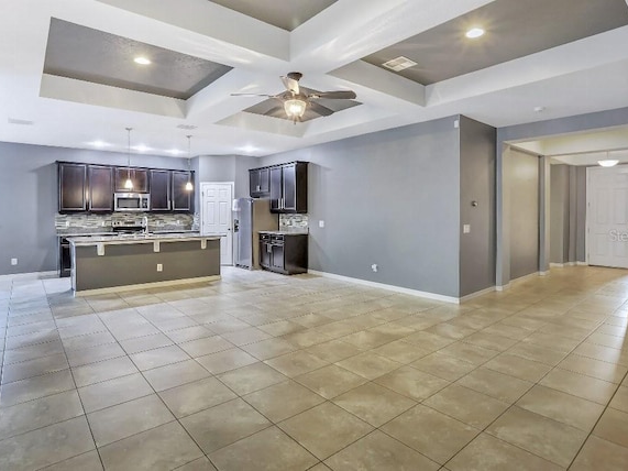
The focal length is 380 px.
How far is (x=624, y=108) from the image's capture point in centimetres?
490

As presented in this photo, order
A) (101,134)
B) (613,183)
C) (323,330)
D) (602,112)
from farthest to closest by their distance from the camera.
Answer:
(613,183) > (101,134) > (602,112) > (323,330)

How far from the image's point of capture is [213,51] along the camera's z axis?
11.0ft

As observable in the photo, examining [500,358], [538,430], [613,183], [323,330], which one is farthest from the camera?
[613,183]

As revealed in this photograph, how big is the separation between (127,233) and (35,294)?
2.74 metres

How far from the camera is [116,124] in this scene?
20.1 ft

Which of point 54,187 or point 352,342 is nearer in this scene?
point 352,342

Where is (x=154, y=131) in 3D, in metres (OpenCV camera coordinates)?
(-2.75, -1.79, 6.65)

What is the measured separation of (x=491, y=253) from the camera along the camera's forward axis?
6.19 meters

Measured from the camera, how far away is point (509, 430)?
229 cm

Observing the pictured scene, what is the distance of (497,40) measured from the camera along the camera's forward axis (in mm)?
3692

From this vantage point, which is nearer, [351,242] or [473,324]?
[473,324]

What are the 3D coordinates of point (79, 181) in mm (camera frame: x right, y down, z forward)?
(-4949, -1151, 8182)

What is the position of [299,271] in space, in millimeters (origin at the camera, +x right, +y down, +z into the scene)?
(-299, 757, 8087)

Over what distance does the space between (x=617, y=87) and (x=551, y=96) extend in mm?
627

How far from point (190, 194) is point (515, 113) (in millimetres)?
7373

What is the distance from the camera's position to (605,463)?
1.97 metres

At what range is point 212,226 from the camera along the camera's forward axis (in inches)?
375

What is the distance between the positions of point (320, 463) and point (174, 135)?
6.43 meters

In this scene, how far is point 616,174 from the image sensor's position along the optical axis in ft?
28.7

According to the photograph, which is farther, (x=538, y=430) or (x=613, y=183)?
(x=613, y=183)

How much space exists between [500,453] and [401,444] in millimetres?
532

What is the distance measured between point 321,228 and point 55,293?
4.72m
